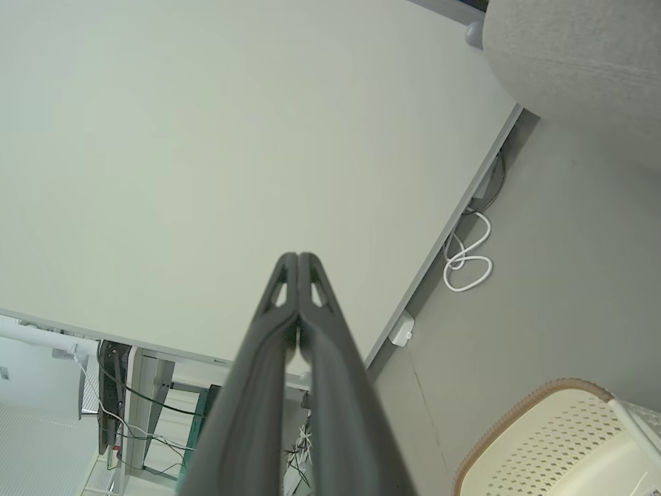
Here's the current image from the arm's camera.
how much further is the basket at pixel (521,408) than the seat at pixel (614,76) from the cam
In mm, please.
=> 198 millimetres
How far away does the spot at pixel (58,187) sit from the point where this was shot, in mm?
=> 665 millimetres
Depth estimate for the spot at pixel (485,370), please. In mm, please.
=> 701 millimetres
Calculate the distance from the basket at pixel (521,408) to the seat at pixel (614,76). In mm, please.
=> 368 millimetres
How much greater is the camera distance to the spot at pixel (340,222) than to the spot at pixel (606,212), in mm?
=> 233 millimetres
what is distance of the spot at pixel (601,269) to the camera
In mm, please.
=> 542 millimetres
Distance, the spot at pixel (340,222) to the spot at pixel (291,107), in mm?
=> 275 millimetres
